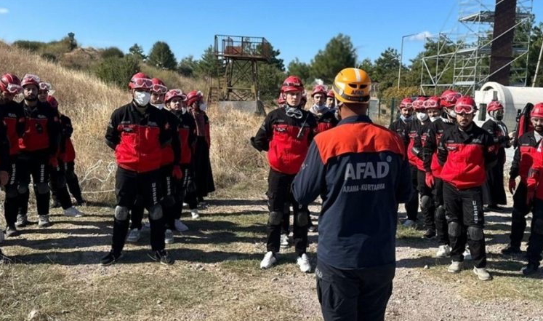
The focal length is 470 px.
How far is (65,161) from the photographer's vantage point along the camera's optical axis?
7.38 meters

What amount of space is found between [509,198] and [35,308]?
28.4 feet

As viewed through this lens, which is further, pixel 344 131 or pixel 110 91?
pixel 110 91

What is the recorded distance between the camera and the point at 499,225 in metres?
7.51

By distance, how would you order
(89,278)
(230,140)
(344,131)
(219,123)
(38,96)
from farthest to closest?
(219,123) > (230,140) > (38,96) > (89,278) > (344,131)

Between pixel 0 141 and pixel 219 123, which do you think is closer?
pixel 0 141

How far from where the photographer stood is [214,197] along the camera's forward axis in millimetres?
9266

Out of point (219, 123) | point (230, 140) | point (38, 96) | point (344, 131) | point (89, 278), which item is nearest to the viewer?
point (344, 131)

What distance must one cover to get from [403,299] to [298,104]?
2.33m

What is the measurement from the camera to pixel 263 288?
4889 millimetres

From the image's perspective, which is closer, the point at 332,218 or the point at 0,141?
the point at 332,218

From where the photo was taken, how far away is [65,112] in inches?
572

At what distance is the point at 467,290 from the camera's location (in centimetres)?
491

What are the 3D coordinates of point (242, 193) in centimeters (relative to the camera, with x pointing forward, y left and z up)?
(975, 59, -67)

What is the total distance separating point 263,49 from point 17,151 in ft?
64.3

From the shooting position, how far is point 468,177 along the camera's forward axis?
5.02m

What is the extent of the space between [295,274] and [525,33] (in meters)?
39.3

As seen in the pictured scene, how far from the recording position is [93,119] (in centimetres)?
1275

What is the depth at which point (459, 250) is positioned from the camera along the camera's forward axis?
17.6ft

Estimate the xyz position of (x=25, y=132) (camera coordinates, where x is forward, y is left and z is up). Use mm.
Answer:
(6494, 3330, 390)

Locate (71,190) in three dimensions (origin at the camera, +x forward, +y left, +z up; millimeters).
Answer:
(8064, 3356, -494)

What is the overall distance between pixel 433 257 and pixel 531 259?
1.11 metres

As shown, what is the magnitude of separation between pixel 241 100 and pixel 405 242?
20093mm
